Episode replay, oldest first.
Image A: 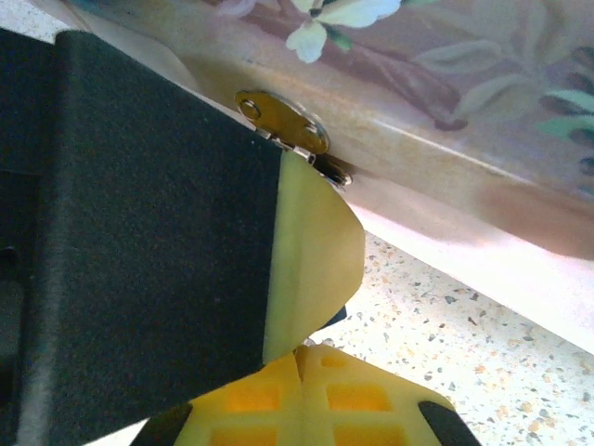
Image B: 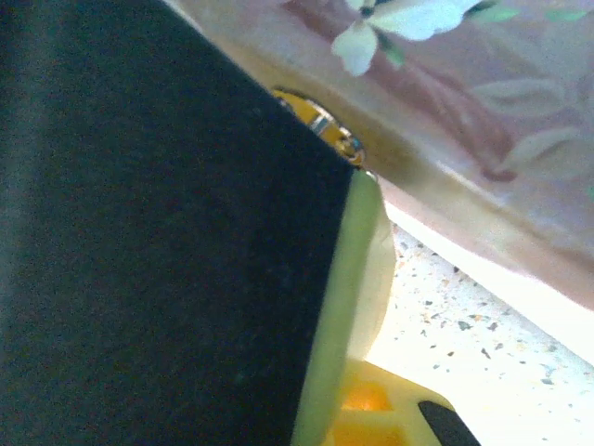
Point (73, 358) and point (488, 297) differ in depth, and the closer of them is point (73, 358).
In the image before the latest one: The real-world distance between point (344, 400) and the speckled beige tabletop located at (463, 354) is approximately 0.101 meters.
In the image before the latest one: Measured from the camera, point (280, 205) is 0.060 meters away.
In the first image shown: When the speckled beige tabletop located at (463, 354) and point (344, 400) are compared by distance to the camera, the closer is point (344, 400).
